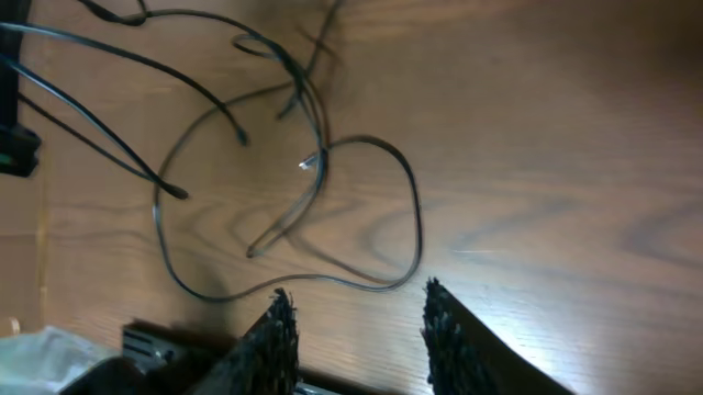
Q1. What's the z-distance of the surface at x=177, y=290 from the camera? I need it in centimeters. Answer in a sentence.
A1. The surface at x=177, y=290 sits 54.8 centimeters from the camera.

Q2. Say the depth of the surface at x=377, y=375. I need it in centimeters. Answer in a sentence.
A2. The range from the camera to the surface at x=377, y=375 is 37.9 centimeters.

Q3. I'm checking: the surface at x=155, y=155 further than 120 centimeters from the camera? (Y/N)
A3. N.

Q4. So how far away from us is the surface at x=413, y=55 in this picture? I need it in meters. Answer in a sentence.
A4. The surface at x=413, y=55 is at a depth of 0.369 meters.

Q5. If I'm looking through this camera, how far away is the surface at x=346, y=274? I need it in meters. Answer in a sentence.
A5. The camera is separated from the surface at x=346, y=274 by 0.401 meters.

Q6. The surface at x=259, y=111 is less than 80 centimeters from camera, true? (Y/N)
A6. Y.

